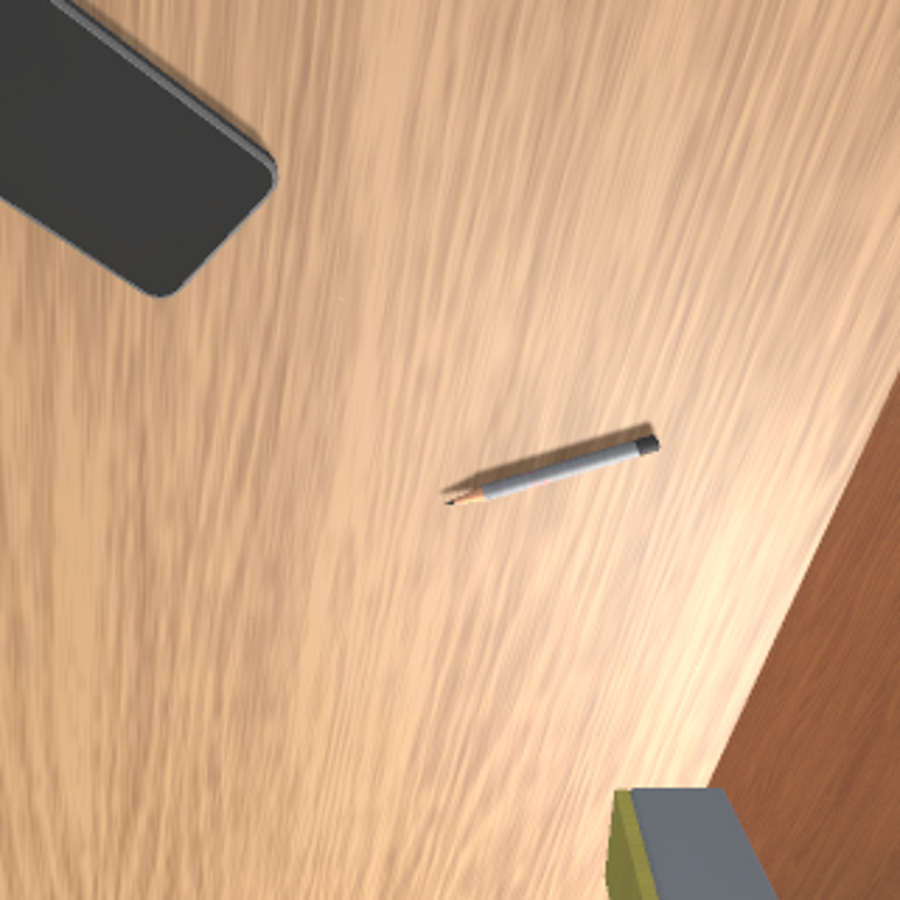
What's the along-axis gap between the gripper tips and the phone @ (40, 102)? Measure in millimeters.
approx. 357 mm

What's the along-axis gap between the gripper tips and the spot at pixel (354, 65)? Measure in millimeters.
approx. 375 mm

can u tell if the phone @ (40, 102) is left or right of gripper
left

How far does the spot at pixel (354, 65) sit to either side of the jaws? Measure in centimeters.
right by 1.4 cm

